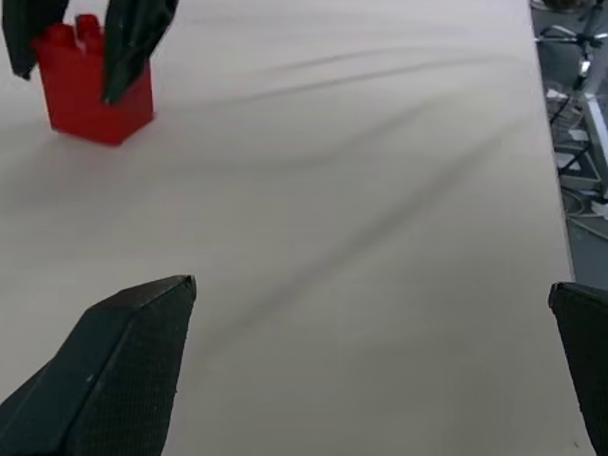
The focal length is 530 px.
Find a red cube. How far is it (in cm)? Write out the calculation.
Position in the image: (89, 74)
Opposite edges: (83, 15), (111, 146)
Apparent size = √((111 - 83)² + (146 - 15)²) = 134 px
Real size ≈ 5.1 cm
Distance = focal length × real size / apparent size = 530 × 5.1 / 134 = 20.2 cm
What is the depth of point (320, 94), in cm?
27.6
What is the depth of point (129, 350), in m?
0.07
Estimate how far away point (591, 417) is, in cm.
8.5
